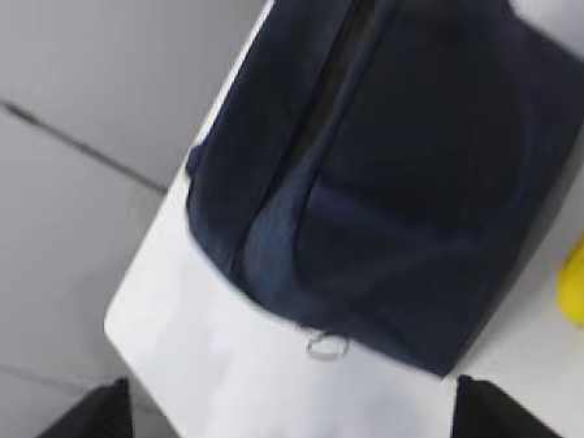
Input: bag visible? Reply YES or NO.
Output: YES
